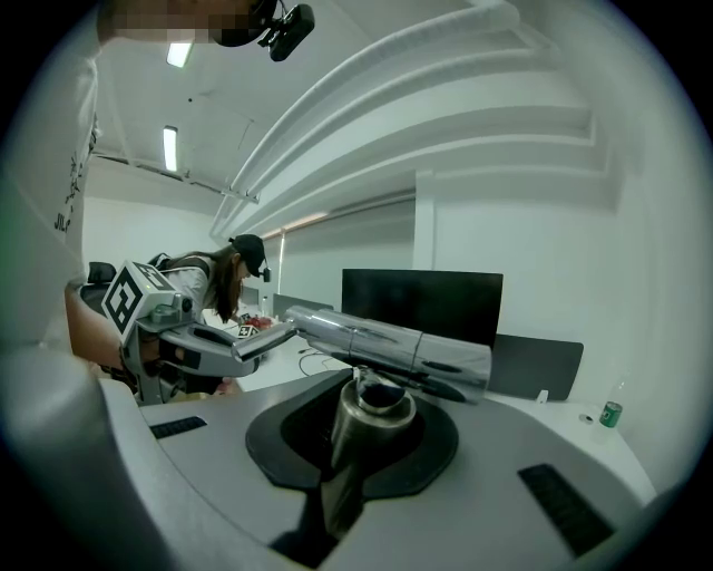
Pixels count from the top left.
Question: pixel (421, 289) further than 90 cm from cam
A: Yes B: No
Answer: B

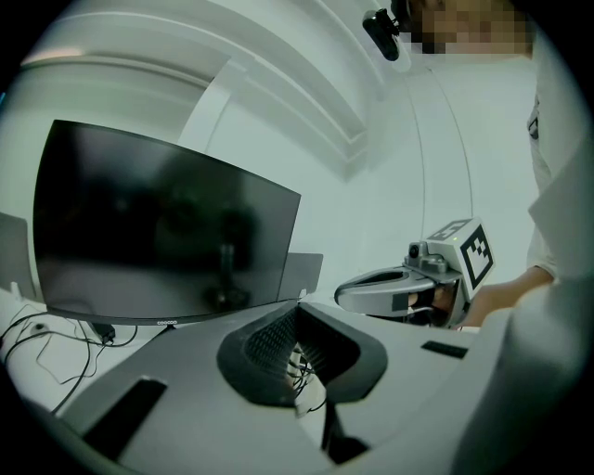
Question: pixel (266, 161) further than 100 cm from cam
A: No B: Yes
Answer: A

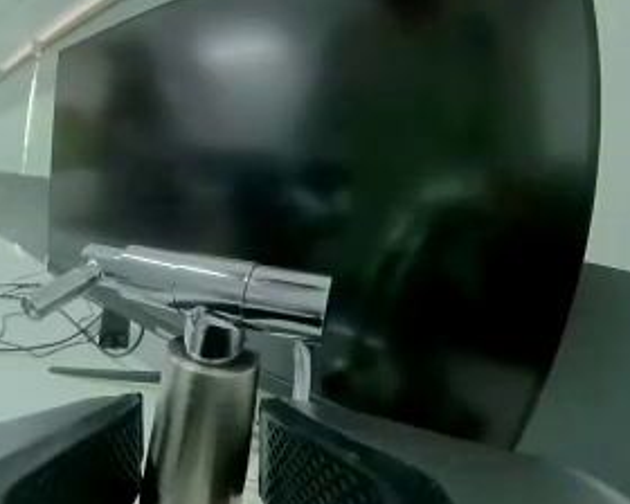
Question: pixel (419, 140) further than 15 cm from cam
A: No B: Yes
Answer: B

